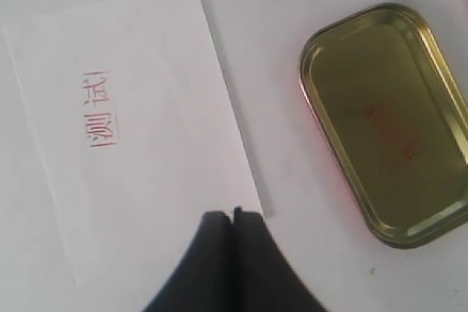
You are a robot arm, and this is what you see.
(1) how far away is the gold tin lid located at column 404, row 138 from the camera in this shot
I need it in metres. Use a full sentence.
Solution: Along the camera's viewing axis, the gold tin lid located at column 404, row 138 is 0.308 metres out.
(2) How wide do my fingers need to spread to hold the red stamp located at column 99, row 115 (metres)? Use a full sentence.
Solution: The red stamp located at column 99, row 115 is approximately 0.014 metres in width.
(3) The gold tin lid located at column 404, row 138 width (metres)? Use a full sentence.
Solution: The width across the gold tin lid located at column 404, row 138 works out to 0.084 metres.
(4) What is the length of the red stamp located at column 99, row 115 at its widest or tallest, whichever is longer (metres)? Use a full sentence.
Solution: At its longest, the red stamp located at column 99, row 115 measures roughly 0.040 metres.
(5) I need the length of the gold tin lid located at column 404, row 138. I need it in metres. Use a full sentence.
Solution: At full length, the gold tin lid located at column 404, row 138 measures close to 0.135 metres.
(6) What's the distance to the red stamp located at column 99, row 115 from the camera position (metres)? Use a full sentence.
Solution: Measured from the camera, the red stamp located at column 99, row 115 is 0.283 metres away.
